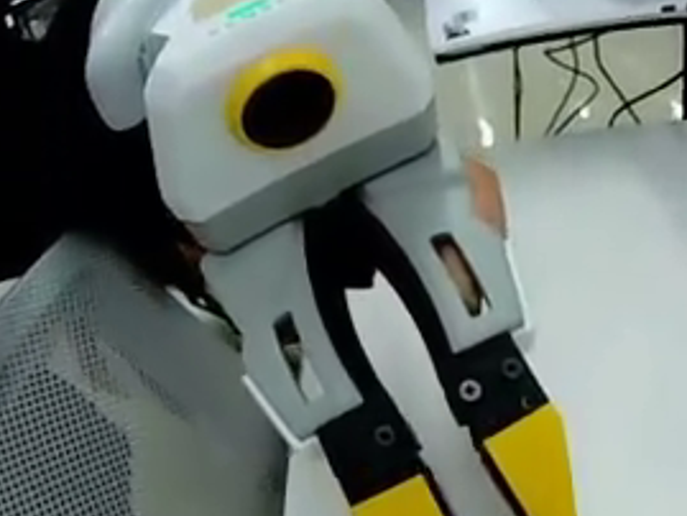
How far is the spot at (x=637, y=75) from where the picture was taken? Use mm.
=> About 2343 mm.
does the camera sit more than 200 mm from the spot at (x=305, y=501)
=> yes
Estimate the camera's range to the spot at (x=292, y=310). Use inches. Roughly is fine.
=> Looks like 6 in.
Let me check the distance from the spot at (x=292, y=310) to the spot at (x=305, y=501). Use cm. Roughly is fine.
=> ~17 cm
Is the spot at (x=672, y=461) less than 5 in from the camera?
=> no
